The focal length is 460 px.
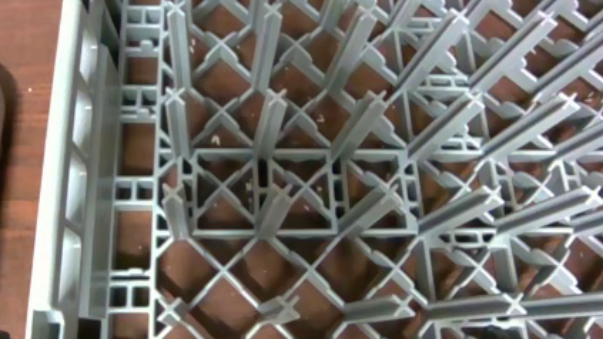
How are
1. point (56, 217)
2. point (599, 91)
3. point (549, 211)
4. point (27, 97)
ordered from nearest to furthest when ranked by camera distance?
point (56, 217)
point (549, 211)
point (27, 97)
point (599, 91)

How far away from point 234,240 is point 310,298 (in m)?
0.061

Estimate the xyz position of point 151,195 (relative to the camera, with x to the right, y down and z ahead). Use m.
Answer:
(-0.100, 0.017, 0.297)

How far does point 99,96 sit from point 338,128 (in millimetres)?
166

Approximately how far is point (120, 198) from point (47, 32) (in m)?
0.148

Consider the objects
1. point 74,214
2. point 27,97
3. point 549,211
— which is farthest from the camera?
point 27,97

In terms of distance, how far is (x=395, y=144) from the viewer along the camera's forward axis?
13.18 inches

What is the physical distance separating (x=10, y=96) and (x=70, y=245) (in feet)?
0.528

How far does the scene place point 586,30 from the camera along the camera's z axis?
1.279ft

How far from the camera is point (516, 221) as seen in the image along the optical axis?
1.000 ft

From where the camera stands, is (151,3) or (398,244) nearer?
(398,244)

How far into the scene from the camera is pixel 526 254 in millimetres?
323

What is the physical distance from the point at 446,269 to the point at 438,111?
11.1 cm

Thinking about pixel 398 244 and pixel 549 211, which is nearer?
pixel 549 211

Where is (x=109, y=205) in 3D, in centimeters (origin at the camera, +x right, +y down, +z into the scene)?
(-12.0, 2.2, 27.3)

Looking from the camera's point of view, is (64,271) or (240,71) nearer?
(64,271)

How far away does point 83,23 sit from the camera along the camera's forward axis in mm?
237

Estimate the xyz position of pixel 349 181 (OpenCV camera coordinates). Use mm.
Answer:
(31, 9, 320)

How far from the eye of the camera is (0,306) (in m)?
0.259

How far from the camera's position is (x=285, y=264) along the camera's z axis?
30.2 centimetres

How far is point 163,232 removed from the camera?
282 millimetres

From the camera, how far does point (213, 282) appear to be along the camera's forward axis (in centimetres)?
27.0
